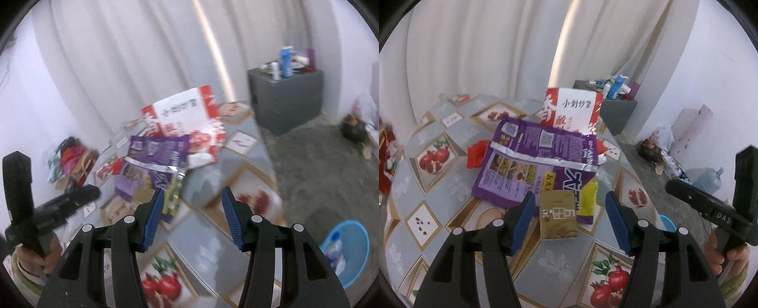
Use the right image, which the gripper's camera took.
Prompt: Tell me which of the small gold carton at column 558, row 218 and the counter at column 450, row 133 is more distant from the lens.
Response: The counter is farther.

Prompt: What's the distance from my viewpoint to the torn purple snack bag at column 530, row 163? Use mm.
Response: Looks like 248 millimeters.

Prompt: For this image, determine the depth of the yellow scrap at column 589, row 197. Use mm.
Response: Close to 242 millimeters.

